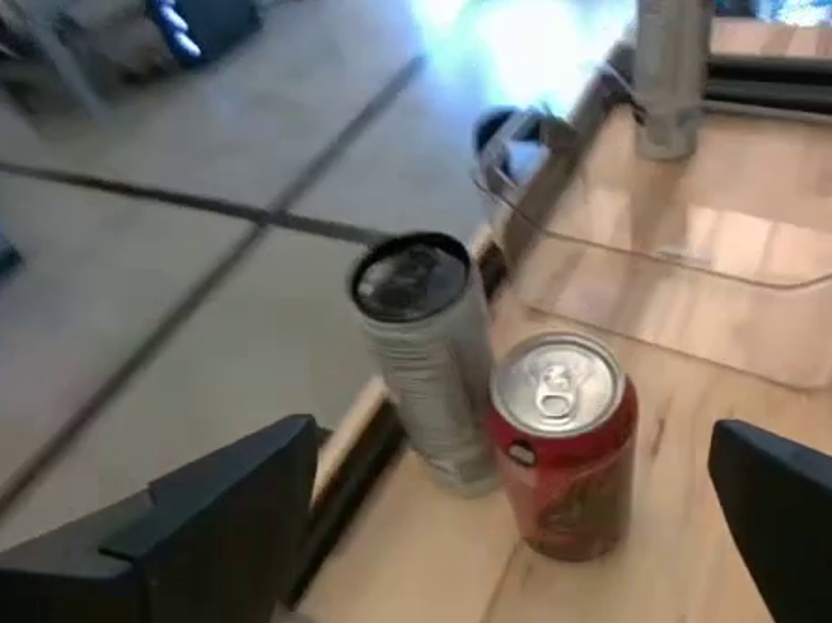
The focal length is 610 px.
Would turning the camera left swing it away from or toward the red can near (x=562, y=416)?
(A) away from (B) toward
A
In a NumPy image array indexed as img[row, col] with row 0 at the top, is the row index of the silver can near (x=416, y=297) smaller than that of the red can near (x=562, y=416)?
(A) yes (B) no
A
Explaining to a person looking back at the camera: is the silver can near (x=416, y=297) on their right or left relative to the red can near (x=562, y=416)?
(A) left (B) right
B
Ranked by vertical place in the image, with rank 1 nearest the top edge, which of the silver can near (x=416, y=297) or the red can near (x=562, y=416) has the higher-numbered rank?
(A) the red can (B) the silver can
A
